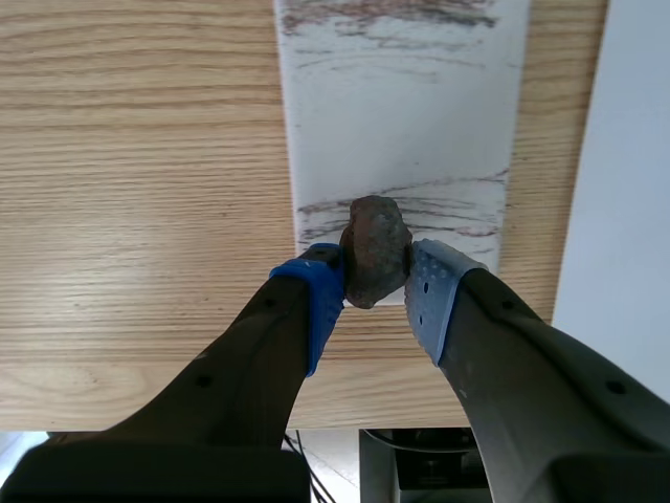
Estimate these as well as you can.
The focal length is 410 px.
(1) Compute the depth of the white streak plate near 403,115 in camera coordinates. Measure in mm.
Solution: The range from the camera to the white streak plate near 403,115 is 105 millimeters.
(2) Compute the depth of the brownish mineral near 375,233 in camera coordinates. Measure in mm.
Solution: The range from the camera to the brownish mineral near 375,233 is 125 millimeters.
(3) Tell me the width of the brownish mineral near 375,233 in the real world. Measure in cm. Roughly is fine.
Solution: Edge to edge, the brownish mineral near 375,233 spans 2 centimeters.
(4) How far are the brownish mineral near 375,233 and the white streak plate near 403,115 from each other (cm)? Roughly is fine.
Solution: Straight-line distance, the brownish mineral near 375,233 to the white streak plate near 403,115: 4 centimeters.
